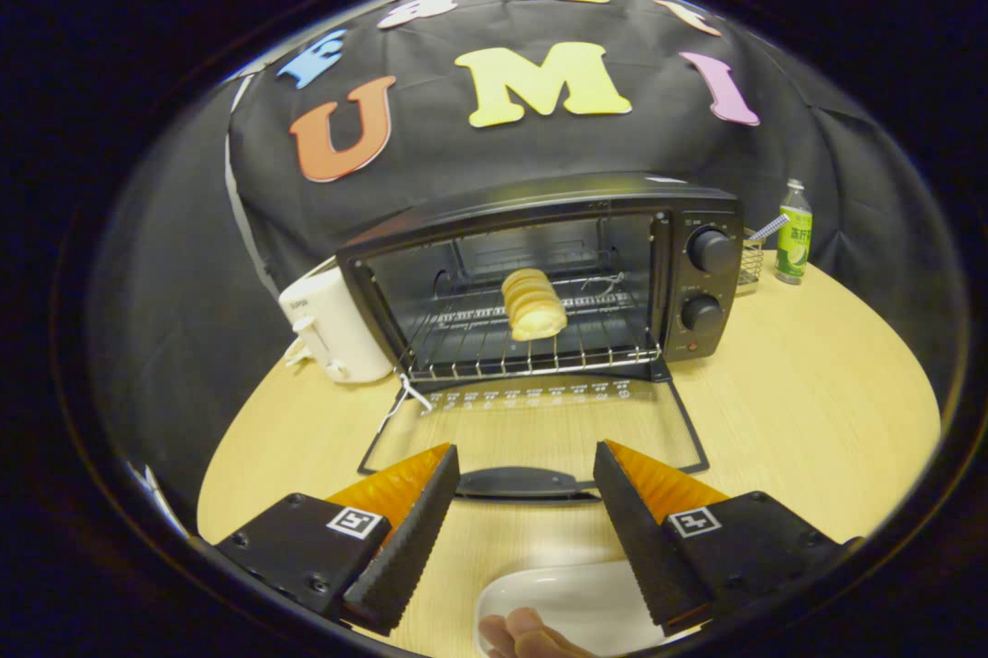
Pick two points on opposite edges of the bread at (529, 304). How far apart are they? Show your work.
Actual size ≈ 4.6 cm
Edges: (505, 309), (559, 298)
Size in the image = √((559 - 505)² + (309 - 298)²) = 55 px
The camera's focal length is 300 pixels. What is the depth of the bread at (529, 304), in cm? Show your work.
Distance = focal length · actual size / size in the image = 300 · 4.6 / 55 = 25.1 cm
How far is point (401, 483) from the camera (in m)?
0.099
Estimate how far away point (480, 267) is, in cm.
43.3
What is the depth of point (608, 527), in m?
0.159
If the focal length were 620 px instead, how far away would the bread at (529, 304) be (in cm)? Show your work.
Distance = focal length · actual size / size in the image = 620 · 4.6 / 55 = 51.9 cm
